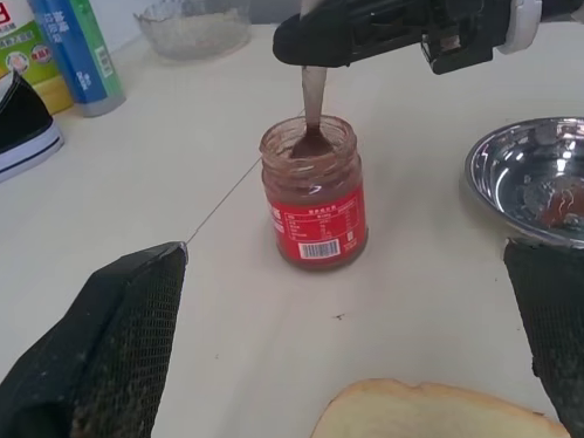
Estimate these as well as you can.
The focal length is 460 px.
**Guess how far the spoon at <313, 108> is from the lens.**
~26.0 centimetres.

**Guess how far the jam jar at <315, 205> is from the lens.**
~25.6 centimetres.

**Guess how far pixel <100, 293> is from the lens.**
~7.1 centimetres.

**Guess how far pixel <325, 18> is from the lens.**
~21.6 centimetres.

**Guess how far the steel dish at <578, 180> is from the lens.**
~30.8 centimetres.

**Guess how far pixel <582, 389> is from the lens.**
~7.2 centimetres.

